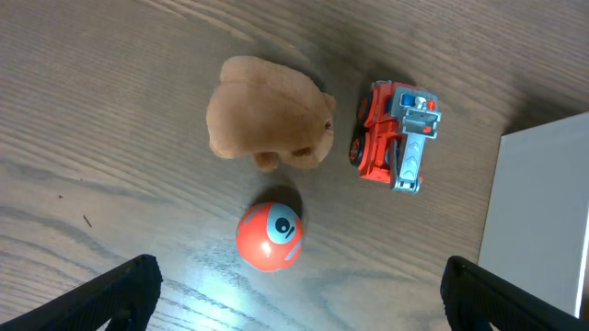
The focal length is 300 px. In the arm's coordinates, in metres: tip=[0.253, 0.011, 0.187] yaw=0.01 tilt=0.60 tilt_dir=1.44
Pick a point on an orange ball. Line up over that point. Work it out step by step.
Orange ball: at (269, 235)
Where the gripper would land: (277, 232)
Gap right in the picture ≈ -0.007 m
Gap up in the picture ≈ -0.002 m
Picture right, in the arm's axes = (cos(yaw), sin(yaw)) = (cos(0.01), sin(0.01)) = (1.000, 0.010)
Picture up, in the arm's axes = (-sin(yaw), cos(yaw)) = (-0.010, 1.000)
Move = gap right × picture right + gap up × picture up = -0.007 × (1.000, 0.010) + (-0.002) × (-0.010, 1.000) = (-0.007, -0.002) m
New position = tip + move = (0.253, 0.011) + (-0.007, -0.002) = (0.246, 0.009) m
Distance to move = √((-0.007)² + (-0.002)²) = 0.007 m
Already lined up (within 0.02 m)? 0.007 < 0.02, so yes
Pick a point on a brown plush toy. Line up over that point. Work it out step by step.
Brown plush toy: at (271, 109)
Where the gripper would land: (277, 232)
Gap right in the picture ≈ -0.008 m
Gap up in the picture ≈ 0.089 m
Picture right, in the arm's axes = (cos(yaw), sin(yaw)) = (cos(0.01), sin(0.01)) = (1.000, 0.010)
Picture up, in the arm's axes = (-sin(yaw), cos(yaw)) = (-0.010, 1.000)
Move = gap right × picture right + gap up × picture up = -0.008 × (1.000, 0.010) + 0.089 × (-0.010, 1.000) = (-0.009, 0.089) m
New position = tip + move = (0.253, 0.011) + (-0.009, 0.089) = (0.244, 0.100) m
Distance to move = √((-0.009)² + 0.089²) = 0.089 m
Already lined up (within 0.02 m)? 0.089 ≥ 0.02, so no
